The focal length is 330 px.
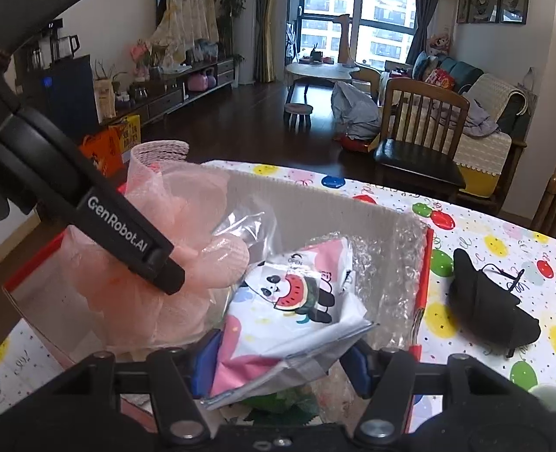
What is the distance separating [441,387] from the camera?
0.084m

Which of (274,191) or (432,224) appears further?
(432,224)

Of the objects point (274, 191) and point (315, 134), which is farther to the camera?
point (315, 134)

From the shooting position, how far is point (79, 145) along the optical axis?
179.2cm

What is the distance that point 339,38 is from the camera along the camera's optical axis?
3.969 metres

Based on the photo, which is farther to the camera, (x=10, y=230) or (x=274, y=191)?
(x=10, y=230)

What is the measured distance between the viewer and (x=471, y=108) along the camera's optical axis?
1484mm

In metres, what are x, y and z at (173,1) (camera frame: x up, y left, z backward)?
(2.277, 1.035, -2.555)

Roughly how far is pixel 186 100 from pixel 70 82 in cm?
156.0

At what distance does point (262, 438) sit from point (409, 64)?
4.673 metres

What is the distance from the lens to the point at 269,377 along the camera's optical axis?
11.6 centimetres

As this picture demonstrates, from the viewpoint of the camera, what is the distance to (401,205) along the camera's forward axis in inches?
18.19

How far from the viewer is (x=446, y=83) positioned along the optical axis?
2396 mm

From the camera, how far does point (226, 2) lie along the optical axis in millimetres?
3404

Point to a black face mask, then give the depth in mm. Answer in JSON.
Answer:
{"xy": [490, 312], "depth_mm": 255}

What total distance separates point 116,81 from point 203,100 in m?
1.369

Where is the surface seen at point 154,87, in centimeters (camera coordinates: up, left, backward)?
(126.0, 109.1, -257.6)

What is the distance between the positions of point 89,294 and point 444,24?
4.694 metres
